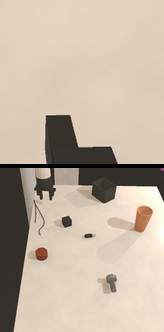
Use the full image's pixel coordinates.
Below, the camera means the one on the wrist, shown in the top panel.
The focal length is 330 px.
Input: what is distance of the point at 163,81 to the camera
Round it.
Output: 19 centimeters.
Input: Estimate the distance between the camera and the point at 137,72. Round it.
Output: 19 centimeters.
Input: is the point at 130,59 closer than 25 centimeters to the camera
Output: Yes.
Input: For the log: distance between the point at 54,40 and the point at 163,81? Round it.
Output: 7 centimeters.
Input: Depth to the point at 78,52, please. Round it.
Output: 17 centimeters.
